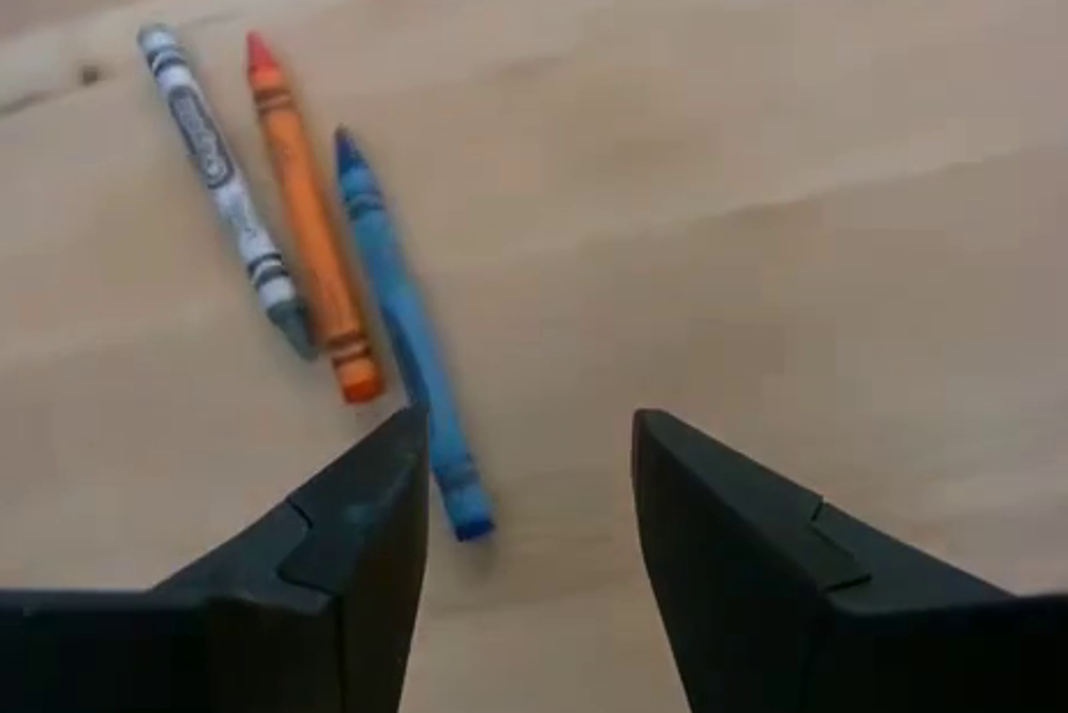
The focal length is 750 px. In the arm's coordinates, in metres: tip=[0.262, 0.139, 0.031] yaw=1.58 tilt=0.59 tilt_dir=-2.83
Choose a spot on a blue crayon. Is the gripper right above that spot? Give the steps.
Blue crayon: pixel (411, 338)
Where the gripper would land: (562, 455)
Gap right in the picture ≈ -0.030 m
Gap up in the picture ≈ 0.024 m
Picture right, in the arm's axes = (cos(yaw), sin(yaw)) = (cos(1.58), sin(1.58)) = (-0.009, 1.000)
Picture up, in the arm's axes = (-sin(yaw), cos(yaw)) = (-1.000, -0.009)
Move = gap right * picture right + gap up * picture up = -0.030 * (-0.009, 1.000) + 0.024 * (-1.000, -0.009) = (-0.024, -0.030) m
New position = tip + move = (0.262, 0.139) + (-0.024, -0.030) = (0.238, 0.109) m
Distance to move = sqrt((-0.024)^2 + (-0.030)^2) = 0.038 m
Lined up (within 0.02 m)? 0.038 >= 0.02, so no
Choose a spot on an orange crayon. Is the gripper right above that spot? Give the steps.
Orange crayon: pixel (340, 333)
Where the gripper would land: (562, 455)
Gap right in the picture ≈ -0.045 m
Gap up in the picture ≈ 0.025 m
Picture right, in the arm's axes = (cos(yaw), sin(yaw)) = (cos(1.58), sin(1.58)) = (-0.009, 1.000)
Picture up, in the arm's axes = (-sin(yaw), cos(yaw)) = (-1.000, -0.009)
Move = gap right * picture right + gap up * picture up = -0.045 * (-0.009, 1.000) + 0.025 * (-1.000, -0.009) = (-0.025, -0.045) m
New position = tip + move = (0.262, 0.139) + (-0.025, -0.045) = (0.237, 0.094) m
Distance to move = sqrt((-0.025)^2 + (-0.045)^2) = 0.051 m
Lined up (within 0.02 m)? 0.051 >= 0.02, so no
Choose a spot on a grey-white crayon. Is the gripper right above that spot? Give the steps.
Grey-white crayon: pixel (160, 47)
Where the gripper would land: (562, 455)
Gap right in the picture ≈ -0.093 m
Gap up in the picture ≈ 0.098 m
Picture right, in the arm's axes = (cos(yaw), sin(yaw)) = (cos(1.58), sin(1.58)) = (-0.009, 1.000)
Picture up, in the arm's axes = (-sin(yaw), cos(yaw)) = (-1.000, -0.009)
Move = gap right * picture right + gap up * picture up = -0.093 * (-0.009, 1.000) + 0.098 * (-1.000, -0.009) = (-0.097, -0.094) m
New position = tip + move = (0.262, 0.139) + (-0.097, -0.094) = (0.165, 0.045) m
Distance to move = sqrt((-0.097)^2 + (-0.094)^2) = 0.135 m
Lined up (within 0.02 m)? 0.135 >= 0.02, so no
